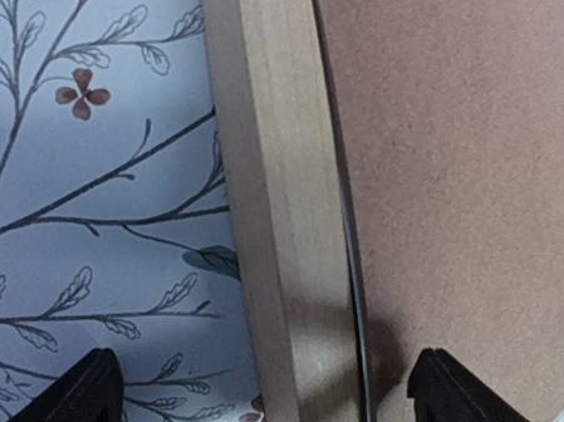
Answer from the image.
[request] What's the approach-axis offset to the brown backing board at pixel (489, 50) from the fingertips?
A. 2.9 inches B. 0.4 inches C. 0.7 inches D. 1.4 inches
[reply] A. 2.9 inches
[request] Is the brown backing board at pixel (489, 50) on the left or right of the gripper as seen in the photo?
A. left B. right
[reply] B. right
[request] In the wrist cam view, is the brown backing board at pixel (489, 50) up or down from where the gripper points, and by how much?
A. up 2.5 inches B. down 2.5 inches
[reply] A. up 2.5 inches
